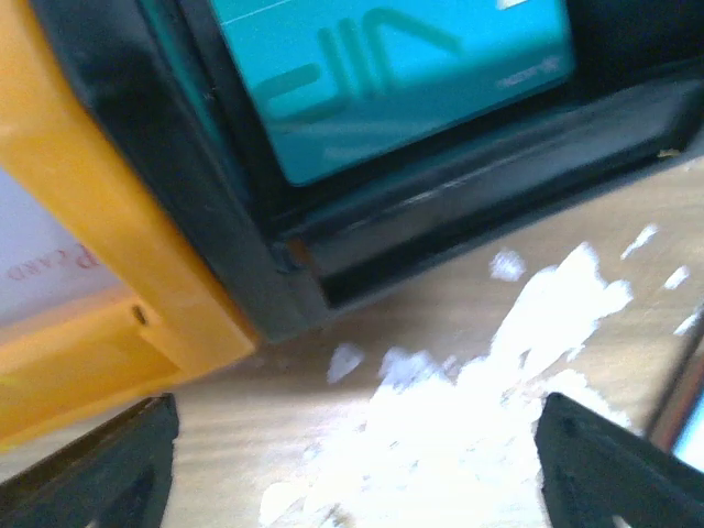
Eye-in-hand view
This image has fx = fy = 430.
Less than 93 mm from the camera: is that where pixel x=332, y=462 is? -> nope
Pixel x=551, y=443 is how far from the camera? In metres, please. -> 0.089 m
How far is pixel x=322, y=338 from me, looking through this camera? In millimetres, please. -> 127 mm
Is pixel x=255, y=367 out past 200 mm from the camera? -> nope
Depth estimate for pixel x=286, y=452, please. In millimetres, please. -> 128 mm
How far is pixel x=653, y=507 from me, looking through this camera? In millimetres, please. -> 60 mm
